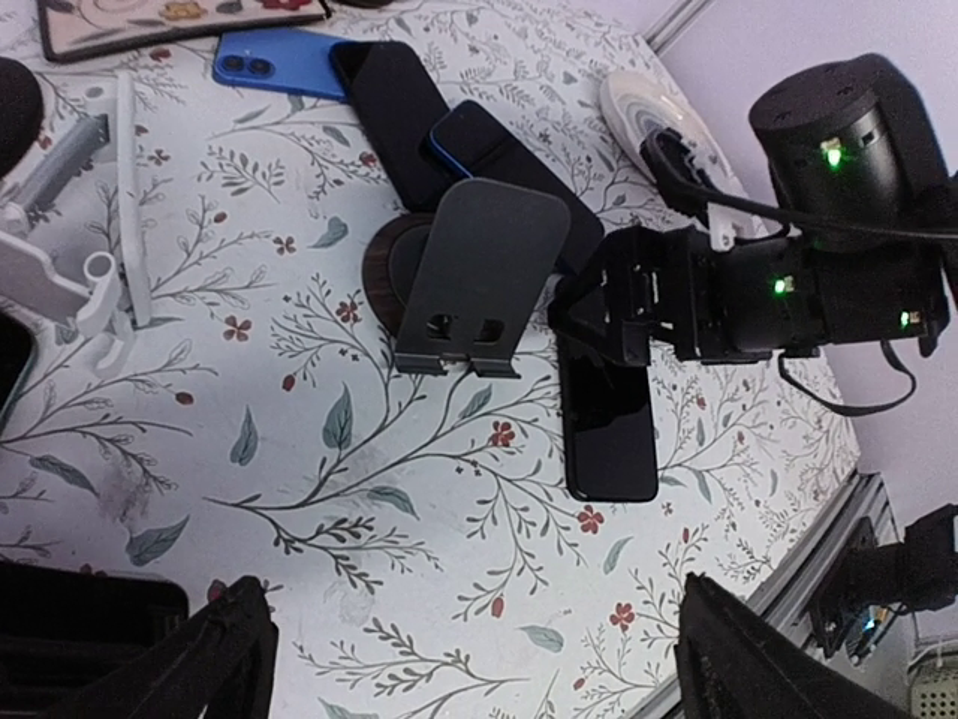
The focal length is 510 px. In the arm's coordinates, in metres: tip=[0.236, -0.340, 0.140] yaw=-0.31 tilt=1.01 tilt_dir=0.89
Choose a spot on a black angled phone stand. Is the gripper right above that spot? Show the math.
Black angled phone stand: pixel (454, 277)
Spot straight below the gripper: (323, 592)
Offset right in the image ≈ 0.035 m
Offset up in the image ≈ 0.140 m
Image right, in the arm's axes = (cos(yaw), sin(yaw)) = (cos(-0.31), sin(-0.31)) = (0.952, -0.305)
Image up, in the arm's axes = (-sin(yaw), cos(yaw)) = (0.305, 0.952)
Move = offset right * image right + offset up * image up = 0.035 * (0.952, -0.305) + 0.140 * (0.305, 0.952) = (0.076, 0.123) m
New position = tip + move = (0.236, -0.340) + (0.076, 0.123) = (0.312, -0.217) m
Distance to move = sqrt(0.076^2 + 0.123^2) = 0.145 m
Lined up (within 0.02 m)? 0.145 >= 0.02, so no
